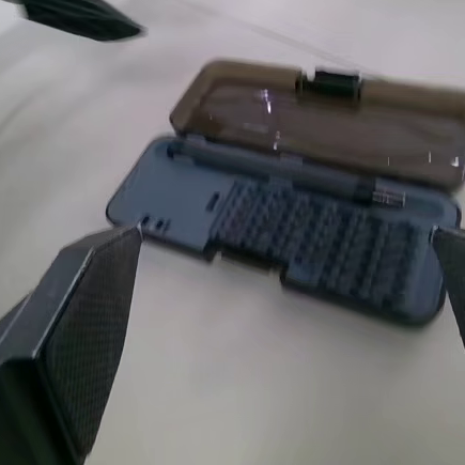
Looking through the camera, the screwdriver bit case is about 259 mm away.
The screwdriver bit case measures 204 mm across.
